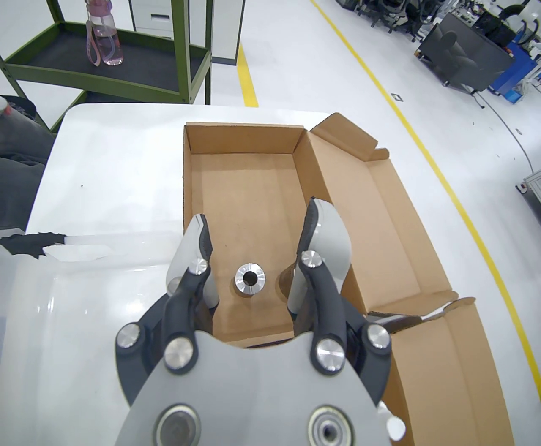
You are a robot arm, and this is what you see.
[request] What depth would a depth sensor at the camera report for the spot at (x=372, y=46) (metres)? Roughly is fine.
[reply] 2.5 m
[request] dist the spot at (x=207, y=84) to the spot at (x=92, y=349) (metres)? Roughly is fine.
[reply] 1.1 m
[request] What's the distance to the spot at (x=207, y=84) from the camera position (metres)? Roughly is fine.
[reply] 0.9 m
